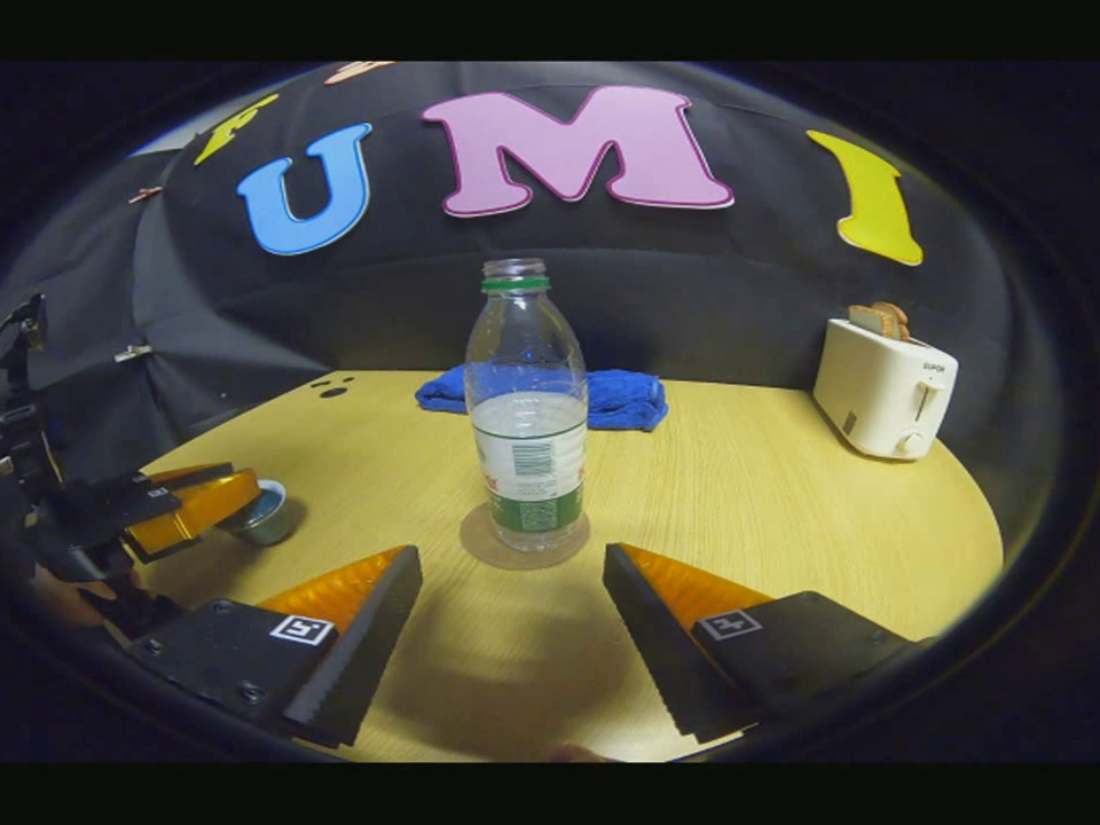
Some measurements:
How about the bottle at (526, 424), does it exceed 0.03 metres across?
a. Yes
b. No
a. Yes
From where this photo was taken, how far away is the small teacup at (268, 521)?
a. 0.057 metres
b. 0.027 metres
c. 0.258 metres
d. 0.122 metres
c. 0.258 metres
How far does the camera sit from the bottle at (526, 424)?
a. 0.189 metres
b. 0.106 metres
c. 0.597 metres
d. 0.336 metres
a. 0.189 metres
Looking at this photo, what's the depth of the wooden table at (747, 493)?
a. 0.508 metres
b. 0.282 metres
b. 0.282 metres
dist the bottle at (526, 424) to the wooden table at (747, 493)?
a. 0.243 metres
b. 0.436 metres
a. 0.243 metres
